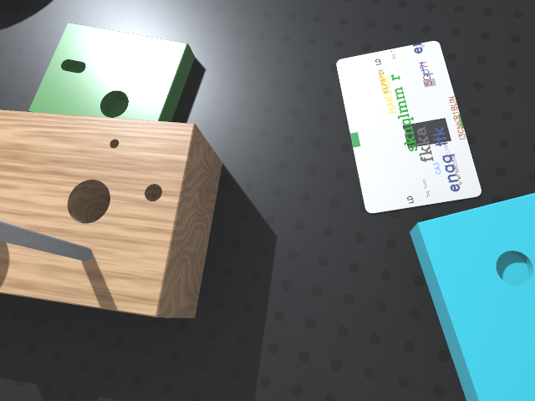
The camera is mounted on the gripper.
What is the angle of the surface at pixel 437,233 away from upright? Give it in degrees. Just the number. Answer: 90
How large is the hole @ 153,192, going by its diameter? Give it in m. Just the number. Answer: 0.007
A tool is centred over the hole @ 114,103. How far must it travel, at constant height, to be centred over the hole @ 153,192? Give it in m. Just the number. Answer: 0.073
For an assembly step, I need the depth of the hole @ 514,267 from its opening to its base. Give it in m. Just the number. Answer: 0.005
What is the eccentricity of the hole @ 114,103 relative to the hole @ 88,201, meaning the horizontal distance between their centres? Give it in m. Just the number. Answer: 0.065
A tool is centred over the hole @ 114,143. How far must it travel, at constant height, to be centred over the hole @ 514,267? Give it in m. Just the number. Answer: 0.170
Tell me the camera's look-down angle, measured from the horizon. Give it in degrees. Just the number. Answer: 72
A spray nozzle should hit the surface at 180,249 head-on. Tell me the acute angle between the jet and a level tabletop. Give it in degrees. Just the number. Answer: 0
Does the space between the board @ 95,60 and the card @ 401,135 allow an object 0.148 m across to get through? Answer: No.
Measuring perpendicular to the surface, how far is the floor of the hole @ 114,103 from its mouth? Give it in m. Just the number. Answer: 0.011
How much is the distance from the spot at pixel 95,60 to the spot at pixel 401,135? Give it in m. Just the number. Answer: 0.170
